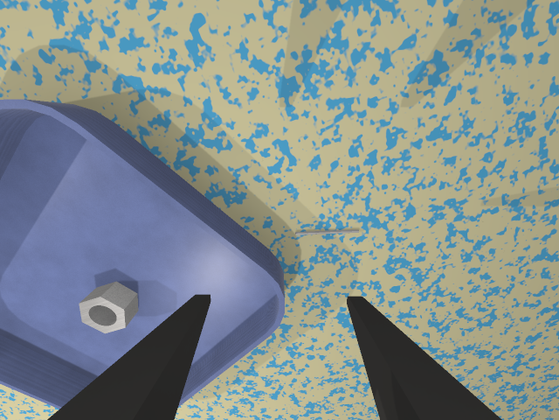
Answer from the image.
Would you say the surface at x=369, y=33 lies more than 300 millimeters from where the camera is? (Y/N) N
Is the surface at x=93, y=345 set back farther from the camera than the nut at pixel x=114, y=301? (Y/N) Y
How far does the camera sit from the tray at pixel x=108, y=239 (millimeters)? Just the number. 194
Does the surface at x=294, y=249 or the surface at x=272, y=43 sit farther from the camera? surface at x=294, y=249
